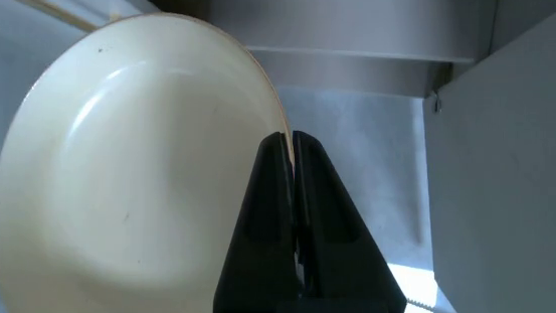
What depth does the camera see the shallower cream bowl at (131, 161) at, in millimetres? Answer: Its depth is about 165 mm.
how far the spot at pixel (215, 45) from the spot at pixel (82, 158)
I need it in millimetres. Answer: Approximately 91 mm.
